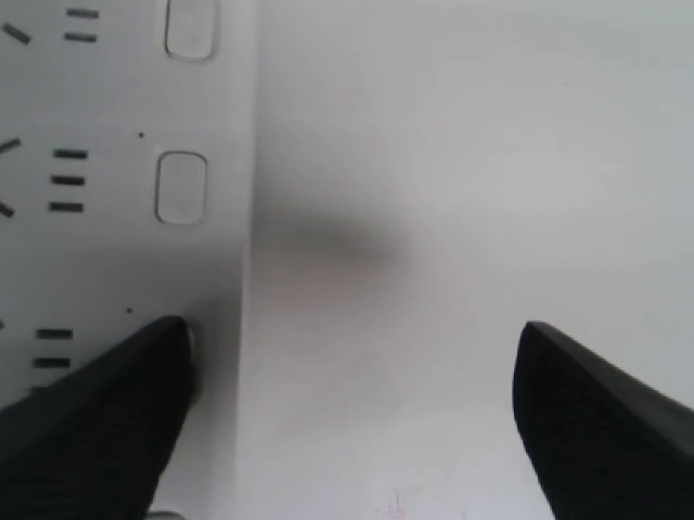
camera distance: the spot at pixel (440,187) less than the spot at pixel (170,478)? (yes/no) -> No
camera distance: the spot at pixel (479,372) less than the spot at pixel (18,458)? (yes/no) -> No
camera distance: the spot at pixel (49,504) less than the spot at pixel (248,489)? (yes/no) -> Yes
